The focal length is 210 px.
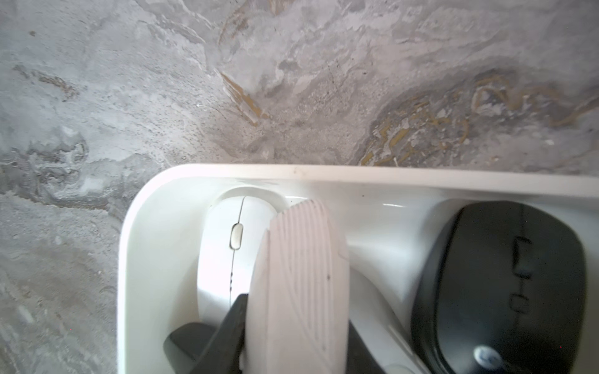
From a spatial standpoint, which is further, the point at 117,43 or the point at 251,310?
the point at 117,43

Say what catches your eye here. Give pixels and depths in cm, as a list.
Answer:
- white mouse [223,245]: 13.9 cm
- black mouse [499,275]: 10.0 cm

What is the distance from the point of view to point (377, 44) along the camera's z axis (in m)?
0.138

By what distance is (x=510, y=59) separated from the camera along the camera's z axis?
0.389 ft

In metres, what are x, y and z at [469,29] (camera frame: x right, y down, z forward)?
(0.108, -0.086, 0.124)

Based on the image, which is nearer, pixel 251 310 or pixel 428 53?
pixel 251 310

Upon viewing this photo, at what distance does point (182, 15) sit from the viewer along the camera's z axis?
182mm

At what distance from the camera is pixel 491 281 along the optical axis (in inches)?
3.98

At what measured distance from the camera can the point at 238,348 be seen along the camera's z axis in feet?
0.219

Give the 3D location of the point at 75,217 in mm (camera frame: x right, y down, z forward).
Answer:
(-234, 34, 230)

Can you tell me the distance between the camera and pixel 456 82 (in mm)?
126

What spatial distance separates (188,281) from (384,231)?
13.6 centimetres

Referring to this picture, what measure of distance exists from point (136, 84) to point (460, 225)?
274 mm

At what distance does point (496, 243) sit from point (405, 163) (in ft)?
0.189

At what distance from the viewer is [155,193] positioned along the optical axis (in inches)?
4.32

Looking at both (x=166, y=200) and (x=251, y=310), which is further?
(x=166, y=200)

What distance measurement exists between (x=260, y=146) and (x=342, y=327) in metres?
0.127

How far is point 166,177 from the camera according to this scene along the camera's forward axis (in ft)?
0.348
